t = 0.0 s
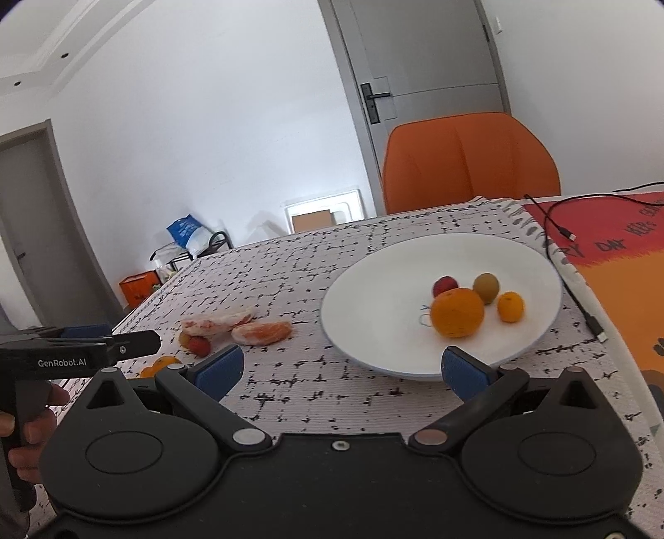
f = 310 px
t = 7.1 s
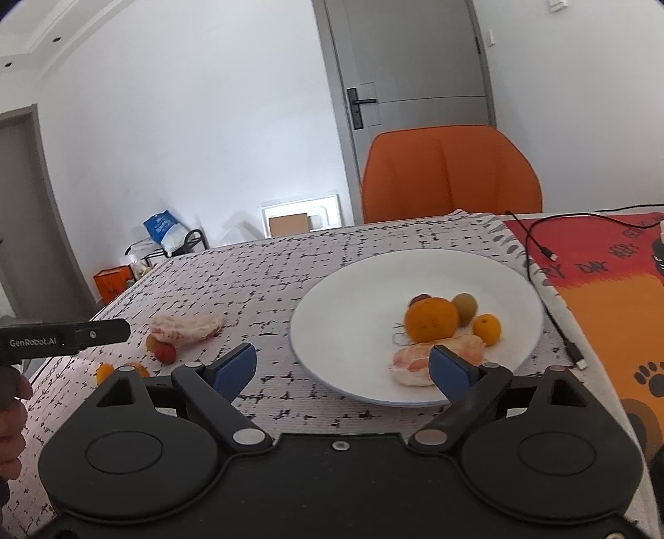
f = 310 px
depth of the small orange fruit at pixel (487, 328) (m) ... 0.204
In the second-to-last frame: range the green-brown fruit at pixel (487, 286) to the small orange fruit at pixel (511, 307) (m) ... 0.032
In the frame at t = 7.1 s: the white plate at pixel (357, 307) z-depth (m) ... 0.283
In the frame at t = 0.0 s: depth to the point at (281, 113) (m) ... 1.514
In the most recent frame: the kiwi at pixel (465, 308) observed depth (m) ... 0.230
